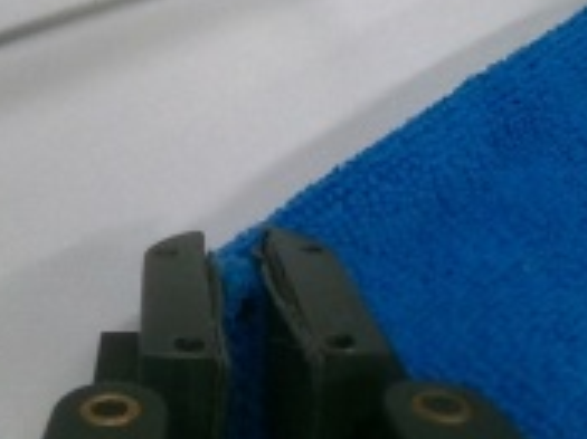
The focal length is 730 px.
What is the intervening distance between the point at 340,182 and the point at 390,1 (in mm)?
73

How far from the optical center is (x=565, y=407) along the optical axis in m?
0.100

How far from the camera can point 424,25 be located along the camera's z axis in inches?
6.41

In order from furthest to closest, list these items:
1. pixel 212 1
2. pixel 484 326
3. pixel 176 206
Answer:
1. pixel 212 1
2. pixel 176 206
3. pixel 484 326

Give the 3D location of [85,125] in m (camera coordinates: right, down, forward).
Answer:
(-0.037, -0.017, 0.126)

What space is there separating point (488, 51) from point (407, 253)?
0.075 metres

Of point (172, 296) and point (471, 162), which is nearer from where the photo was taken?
point (172, 296)

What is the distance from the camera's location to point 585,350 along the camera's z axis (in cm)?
10.5

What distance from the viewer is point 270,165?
134 millimetres

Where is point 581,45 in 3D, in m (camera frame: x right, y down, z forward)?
(0.049, -0.030, 0.138)

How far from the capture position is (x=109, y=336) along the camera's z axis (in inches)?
3.90

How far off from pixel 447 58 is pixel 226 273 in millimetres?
88

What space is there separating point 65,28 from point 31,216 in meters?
0.042

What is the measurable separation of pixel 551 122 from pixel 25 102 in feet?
0.290

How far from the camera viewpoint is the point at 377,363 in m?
0.074

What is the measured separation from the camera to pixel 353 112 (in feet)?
0.477

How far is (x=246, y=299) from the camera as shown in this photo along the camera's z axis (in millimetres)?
91

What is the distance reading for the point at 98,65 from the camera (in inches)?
5.26

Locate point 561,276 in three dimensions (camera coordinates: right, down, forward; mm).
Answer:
(37, 8, 110)

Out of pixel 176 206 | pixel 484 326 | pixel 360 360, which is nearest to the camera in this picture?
pixel 360 360

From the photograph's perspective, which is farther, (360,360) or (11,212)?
(11,212)

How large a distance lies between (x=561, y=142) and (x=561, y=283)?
0.027 metres
